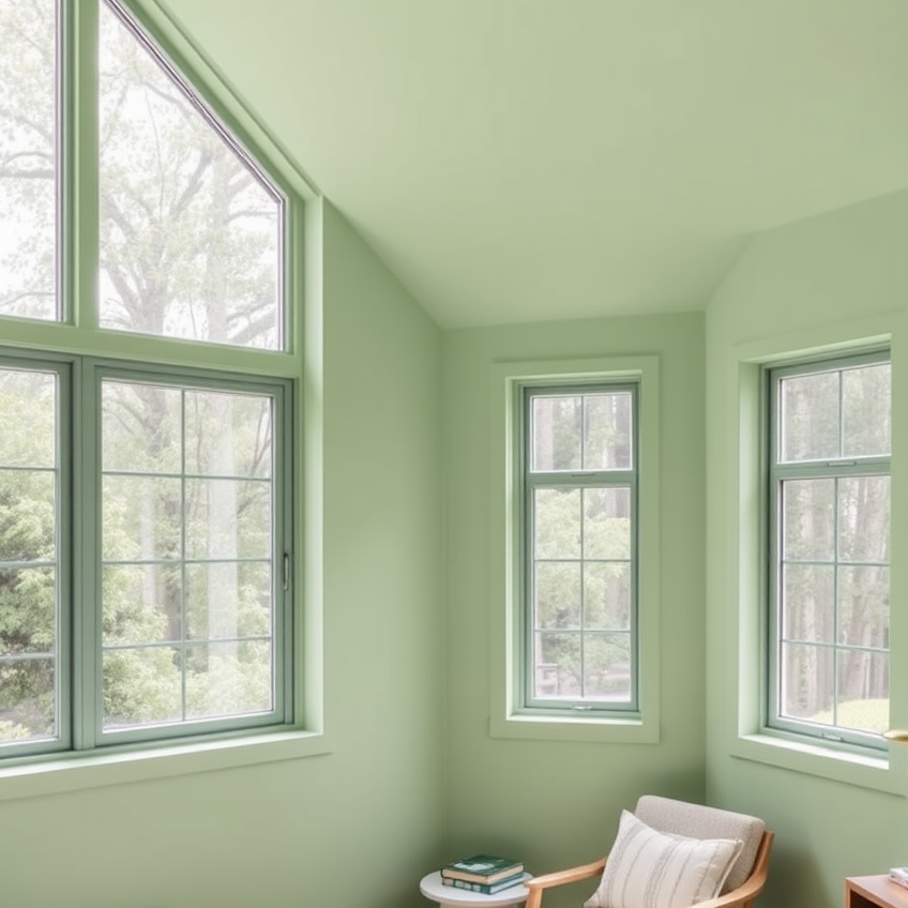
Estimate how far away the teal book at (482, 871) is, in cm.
505.9
